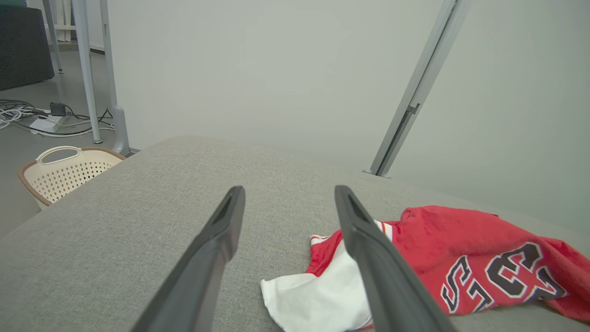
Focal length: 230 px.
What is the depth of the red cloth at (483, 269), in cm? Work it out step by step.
Physical size ≈ 10.5 cm
Opposite edges: (482, 309), (486, 213)
Size in pixels = √((486 − 482)² + (309 − 213)²) = 96 px
Depth = focal length × physical size ÷ size in pixels = 230 × 10.5 ÷ 96 = 25.2 cm
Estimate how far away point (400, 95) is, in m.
0.694
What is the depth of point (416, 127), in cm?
73.5
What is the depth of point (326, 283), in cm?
18.5
